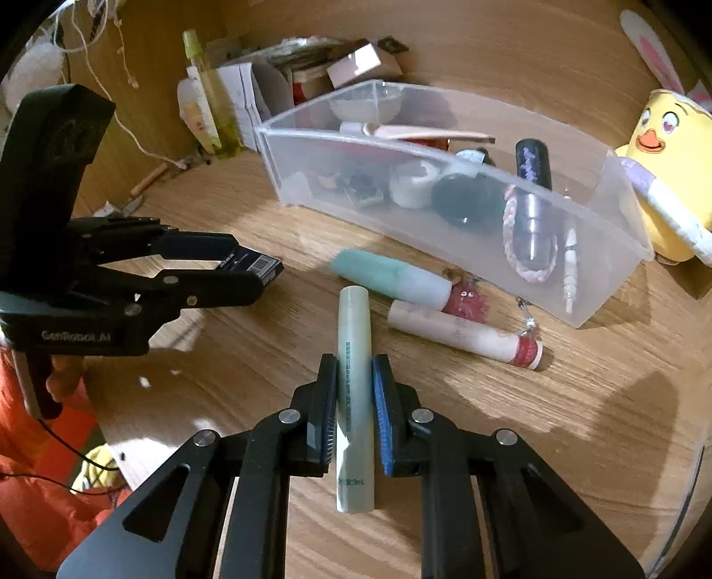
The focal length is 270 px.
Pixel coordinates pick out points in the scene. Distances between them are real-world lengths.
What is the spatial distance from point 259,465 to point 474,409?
100 millimetres

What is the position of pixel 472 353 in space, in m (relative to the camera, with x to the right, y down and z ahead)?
(0.063, 0.030, 0.130)

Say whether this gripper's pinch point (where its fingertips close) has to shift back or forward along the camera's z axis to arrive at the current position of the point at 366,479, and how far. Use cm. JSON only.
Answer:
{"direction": "back", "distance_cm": 3.6}

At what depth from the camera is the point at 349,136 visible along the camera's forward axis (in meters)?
0.135

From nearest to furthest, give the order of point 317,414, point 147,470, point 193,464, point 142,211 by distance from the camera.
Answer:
point 193,464, point 317,414, point 147,470, point 142,211

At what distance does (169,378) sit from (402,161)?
0.188 meters

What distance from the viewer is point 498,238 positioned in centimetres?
12.6

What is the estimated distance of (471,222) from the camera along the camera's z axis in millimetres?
130

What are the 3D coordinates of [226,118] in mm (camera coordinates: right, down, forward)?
(-177, -251, 301)

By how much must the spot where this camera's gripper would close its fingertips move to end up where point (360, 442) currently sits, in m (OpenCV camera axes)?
(0.003, 0.022, -0.030)

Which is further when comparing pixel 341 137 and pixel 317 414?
pixel 341 137

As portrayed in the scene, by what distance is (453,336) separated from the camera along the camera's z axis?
12.4 centimetres

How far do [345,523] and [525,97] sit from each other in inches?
16.74

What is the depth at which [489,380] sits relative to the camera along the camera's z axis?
0.395 feet

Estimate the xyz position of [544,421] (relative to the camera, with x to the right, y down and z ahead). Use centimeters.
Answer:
(9.6, 6.2, 10.1)

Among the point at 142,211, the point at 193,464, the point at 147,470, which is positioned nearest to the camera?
the point at 193,464

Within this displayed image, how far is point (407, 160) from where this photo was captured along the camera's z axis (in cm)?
12.5

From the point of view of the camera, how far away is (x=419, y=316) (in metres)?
0.133

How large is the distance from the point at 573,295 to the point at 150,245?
254mm

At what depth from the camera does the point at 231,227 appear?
225 mm

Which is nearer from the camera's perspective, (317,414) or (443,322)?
(317,414)

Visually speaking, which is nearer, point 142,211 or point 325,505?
point 325,505

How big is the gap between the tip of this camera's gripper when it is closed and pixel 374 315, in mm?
37

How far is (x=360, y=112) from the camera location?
0.790 ft

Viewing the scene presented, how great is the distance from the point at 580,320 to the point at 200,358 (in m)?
0.232

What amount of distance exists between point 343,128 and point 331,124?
0.044 ft

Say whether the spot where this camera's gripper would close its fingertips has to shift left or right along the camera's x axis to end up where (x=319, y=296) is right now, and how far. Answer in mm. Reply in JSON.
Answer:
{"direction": "left", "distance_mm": 20}
